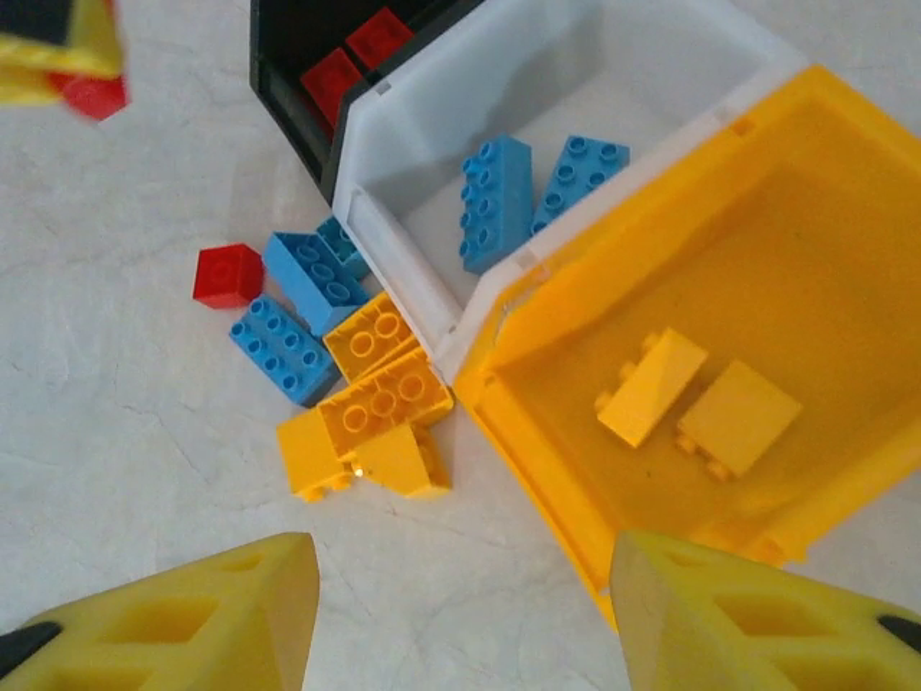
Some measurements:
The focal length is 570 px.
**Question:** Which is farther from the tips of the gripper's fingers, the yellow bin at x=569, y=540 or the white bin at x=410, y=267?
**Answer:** the white bin

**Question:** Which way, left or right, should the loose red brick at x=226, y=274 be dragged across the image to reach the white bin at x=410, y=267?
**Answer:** right

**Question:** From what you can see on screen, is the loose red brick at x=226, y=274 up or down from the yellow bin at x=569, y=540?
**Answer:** up

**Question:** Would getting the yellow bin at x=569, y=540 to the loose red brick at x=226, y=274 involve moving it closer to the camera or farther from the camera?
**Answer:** farther

